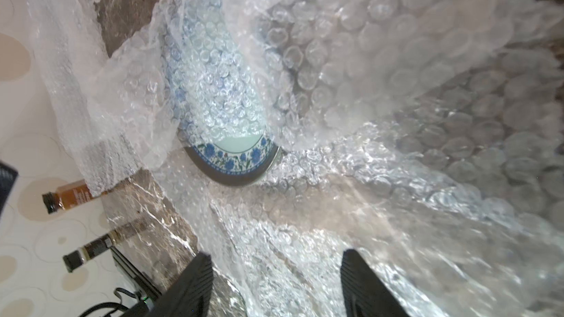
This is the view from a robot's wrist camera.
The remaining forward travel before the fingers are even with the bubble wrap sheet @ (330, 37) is 38 millimeters.
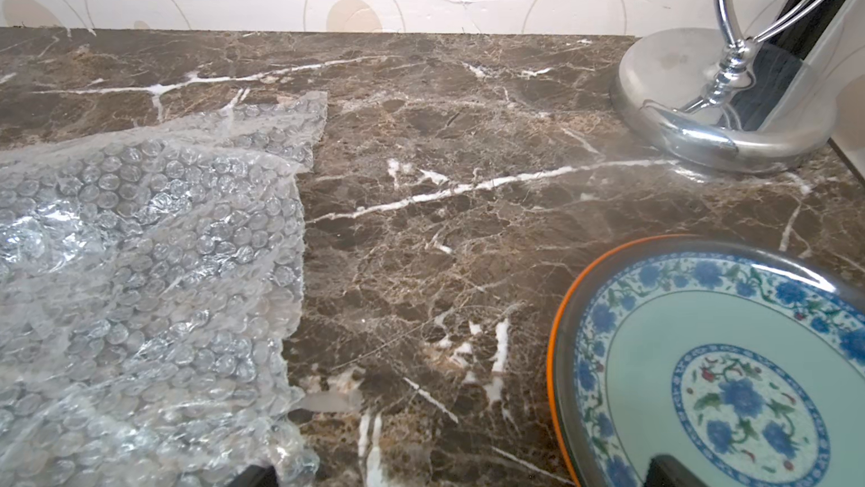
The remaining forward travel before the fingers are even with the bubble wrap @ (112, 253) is 126 millimeters.
